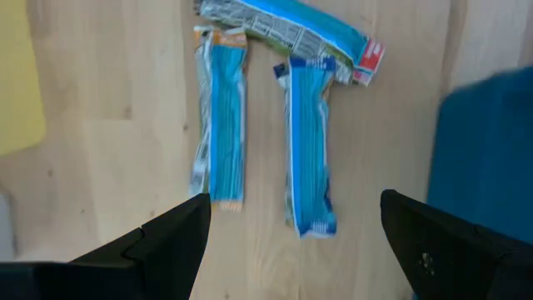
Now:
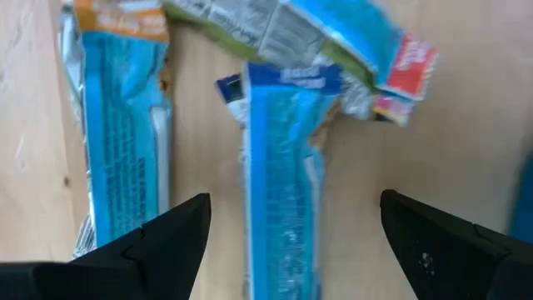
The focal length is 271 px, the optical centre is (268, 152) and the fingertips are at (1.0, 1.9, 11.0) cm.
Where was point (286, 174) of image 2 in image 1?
[309, 112]
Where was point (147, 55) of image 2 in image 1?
[238, 55]
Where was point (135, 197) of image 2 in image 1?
[229, 129]
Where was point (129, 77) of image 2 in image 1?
[229, 66]
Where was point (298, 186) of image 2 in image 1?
[315, 118]
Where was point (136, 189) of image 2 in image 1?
[230, 126]
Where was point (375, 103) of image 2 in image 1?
[352, 75]
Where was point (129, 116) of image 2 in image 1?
[228, 86]
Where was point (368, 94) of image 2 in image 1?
[349, 71]
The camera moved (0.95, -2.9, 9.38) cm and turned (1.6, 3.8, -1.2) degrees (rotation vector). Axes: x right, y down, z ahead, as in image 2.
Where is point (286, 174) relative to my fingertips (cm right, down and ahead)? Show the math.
Match in image 1: (309, 112)
Lens distortion: small
Corrected for the turn = (309, 112) rotated by (-1.6, -3.8, 1.2) degrees = (291, 121)
Shift in y = 121 − 174 = -53 px
Pixels from centre = 121 − 152 = -31 px
Depth = (focal length × move down − pixels from centre × move ahead) / shift = (271 × (-2.9) − (-31) × 9.38) / (-53) = (-785.9 − (-290.78)) / (-53) = -495.12 / (-53) = 9.3 cm
Right of the camera = (x − centre x) × depth / focal length = (286 − 268) × 9.3 / 271 = 0.6 cm
Down from the camera = (y − centre y) × depth / focal length = (174 − 152) × 9.3 / 271 = 0.8 cm
From the fingertips = (right, down, depth) − fingertips = (0.6, 0.8, 9.3) − (1.0, 1.9, 11.0) = (-0.4, -1.1, -1.7) cm
Between the fingers? maybe
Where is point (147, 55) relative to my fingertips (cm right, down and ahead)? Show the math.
Match in image 1: (238, 55)
Lens distortion: small
Corrected for the turn = (238, 55) rotated by (-1.6, -3.8, 1.2) degrees = (222, 62)
Shift in x = 222 − 147 = 75 px
Pixels from centre = 222 − 268 = -46 px
Depth = (focal length × move right − pixels from centre × move ahead) / shift = (271 × 0.95 − (-46) × 9.38) / 75 = (257.45 − (-431.48)) / 75 = 688.93 / 75 = 9.2 cm
Right of the camera = (x − centre x) × depth / focal length = (147 − 268) × 9.2 / 271 = -4.1 cm
Down from the camera = (y − centre y) × depth / focal length = (55 − 152) × 9.2 / 271 = -3.3 cm
From the fingertips = (right, down, depth) − fingertips = (-4.1, -3.3, 9.2) − (1.0, 1.9, 11.0) = (-5.1, -5.2, -1.8) cm
Between the fingers? no
